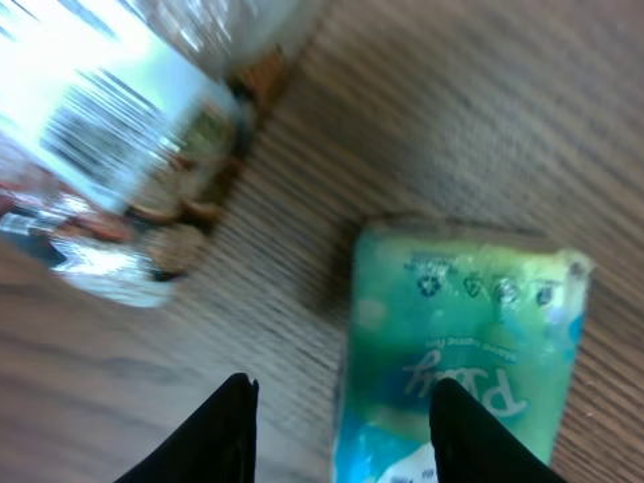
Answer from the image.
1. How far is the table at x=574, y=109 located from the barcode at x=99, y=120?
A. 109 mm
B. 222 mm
A.
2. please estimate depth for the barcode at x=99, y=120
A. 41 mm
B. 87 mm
B.
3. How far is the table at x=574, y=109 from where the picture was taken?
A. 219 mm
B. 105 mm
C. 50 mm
B.
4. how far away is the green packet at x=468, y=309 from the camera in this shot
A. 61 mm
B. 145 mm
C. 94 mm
C.
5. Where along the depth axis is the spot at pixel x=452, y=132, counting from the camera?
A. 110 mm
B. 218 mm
A.
